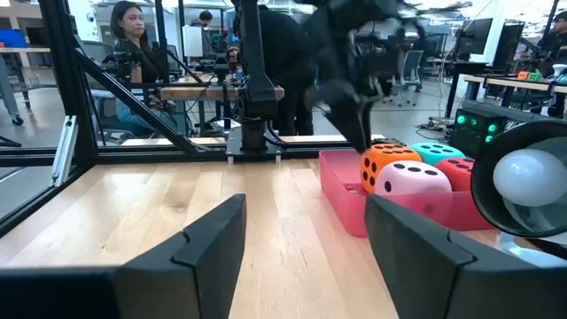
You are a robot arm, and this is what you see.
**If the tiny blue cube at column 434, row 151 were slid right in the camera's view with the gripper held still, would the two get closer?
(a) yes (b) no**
(b) no

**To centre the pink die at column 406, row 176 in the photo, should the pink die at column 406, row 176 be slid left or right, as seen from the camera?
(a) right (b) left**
(b) left

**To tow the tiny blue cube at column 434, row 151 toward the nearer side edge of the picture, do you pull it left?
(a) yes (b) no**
(b) no

